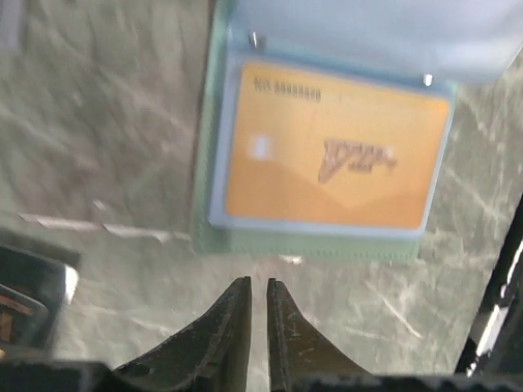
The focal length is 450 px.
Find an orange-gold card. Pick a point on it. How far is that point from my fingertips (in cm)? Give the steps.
Where the fingertips would meet: at (259, 289), depth ≈ 14.9 cm
Orange-gold card: at (338, 138), depth ≈ 17.4 cm
Ahead = object depth - fingertip depth = 17.4 - 14.9 = 2.5 cm
Right of the fingertips ≈ 3.0 cm
Down from the fingertips ≈ -5.6 cm
Straight-line distance = √(ahead² + right² + down²) = √(2.5² + 3.0² + (-5.6)²) = 6.8 cm
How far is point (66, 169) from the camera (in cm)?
15.3
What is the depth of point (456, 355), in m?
0.247
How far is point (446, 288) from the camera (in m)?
0.227
